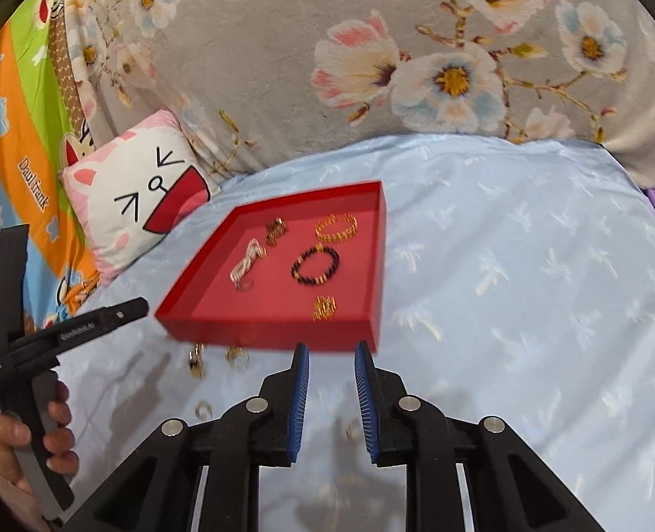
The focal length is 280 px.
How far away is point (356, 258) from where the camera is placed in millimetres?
333

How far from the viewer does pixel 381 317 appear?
257 mm

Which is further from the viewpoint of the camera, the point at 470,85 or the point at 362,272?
the point at 470,85

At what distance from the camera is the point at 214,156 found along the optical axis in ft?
2.152

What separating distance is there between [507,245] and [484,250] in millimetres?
30

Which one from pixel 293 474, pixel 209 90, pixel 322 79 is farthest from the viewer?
pixel 209 90

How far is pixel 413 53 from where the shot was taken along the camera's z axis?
367 millimetres

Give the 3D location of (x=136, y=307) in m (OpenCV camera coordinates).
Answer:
(-0.166, 0.033, 0.200)

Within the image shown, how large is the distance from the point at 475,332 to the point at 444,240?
134 mm

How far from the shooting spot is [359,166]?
48.9 centimetres

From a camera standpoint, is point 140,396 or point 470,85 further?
point 470,85

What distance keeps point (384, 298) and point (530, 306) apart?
149 mm

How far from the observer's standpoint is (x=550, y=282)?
22.2cm

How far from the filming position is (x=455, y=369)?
0.637ft

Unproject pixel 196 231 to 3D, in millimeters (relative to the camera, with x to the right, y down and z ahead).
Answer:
(-270, -74, 533)

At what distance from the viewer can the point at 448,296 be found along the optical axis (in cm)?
25.3

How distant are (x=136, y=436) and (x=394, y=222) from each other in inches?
16.24

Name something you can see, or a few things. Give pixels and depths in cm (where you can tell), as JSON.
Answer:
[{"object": "grey floral blanket", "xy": [374, 70], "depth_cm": 41.5}, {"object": "colourful cartoon quilt", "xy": [18, 160]}, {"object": "gold bracelet", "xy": [337, 228]}, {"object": "cat-face pillow", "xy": [140, 201], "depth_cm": 50.8}, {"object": "red tray", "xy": [266, 336], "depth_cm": 24.0}, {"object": "silver ring", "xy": [204, 409]}]
